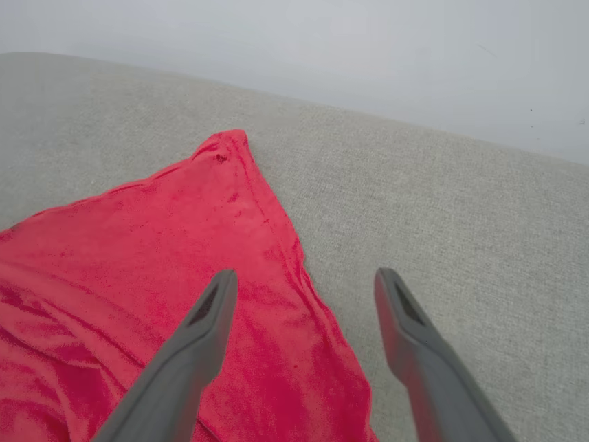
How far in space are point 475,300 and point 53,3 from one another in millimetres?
784

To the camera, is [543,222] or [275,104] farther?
[275,104]

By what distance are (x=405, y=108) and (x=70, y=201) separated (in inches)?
17.50

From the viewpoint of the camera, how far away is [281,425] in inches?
7.72

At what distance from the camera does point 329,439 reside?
0.190 m

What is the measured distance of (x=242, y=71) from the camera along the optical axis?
555 mm

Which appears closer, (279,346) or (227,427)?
(227,427)

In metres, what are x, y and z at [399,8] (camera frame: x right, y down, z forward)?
(0.126, -0.255, 0.404)

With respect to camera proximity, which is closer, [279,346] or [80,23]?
[279,346]

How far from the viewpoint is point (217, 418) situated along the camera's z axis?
19.4 centimetres

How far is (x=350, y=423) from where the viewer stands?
0.635 ft

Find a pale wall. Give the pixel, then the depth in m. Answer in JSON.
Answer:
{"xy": [341, 28], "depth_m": 0.447}

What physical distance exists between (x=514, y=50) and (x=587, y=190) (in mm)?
192

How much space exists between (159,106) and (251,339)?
299 millimetres

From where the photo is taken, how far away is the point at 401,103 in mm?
504

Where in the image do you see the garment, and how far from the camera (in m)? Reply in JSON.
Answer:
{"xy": [65, 304], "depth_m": 0.235}

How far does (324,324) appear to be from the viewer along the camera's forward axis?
0.222 m

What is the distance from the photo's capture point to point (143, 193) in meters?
0.306

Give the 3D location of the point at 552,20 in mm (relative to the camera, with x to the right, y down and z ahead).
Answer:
(280, -218, 356)
